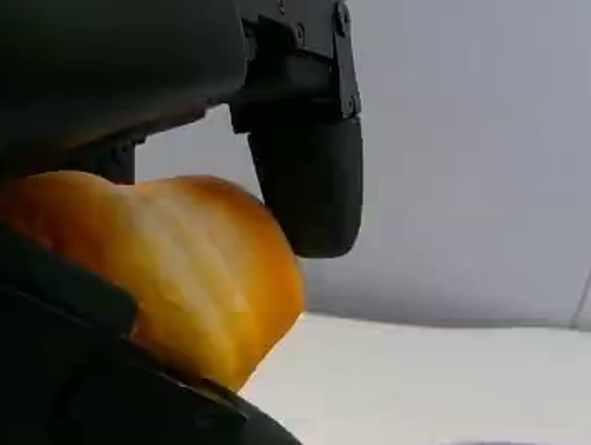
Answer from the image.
Operator: Given the spot at 548,432 and the spot at 385,239, return the one farther from the camera.
Robot: The spot at 385,239.
Operator: Is the spot at 387,109 nearer than 100 cm to the camera or not?
Robot: Yes.
Operator: how much behind the spot at 510,374 is the spot at 510,297
In cm, please.
Robot: 10.6 cm.
Operator: Does the spot at 155,169 appear deeper in the image than the spot at 358,394?
Robot: Yes.
Operator: How far off is the spot at 358,394 from the spot at 548,432? In cm, please.
Robot: 11.5 cm.
Operator: how far apart the spot at 510,297 and the spot at 385,239
In cm, please.
Robot: 12.9 cm.
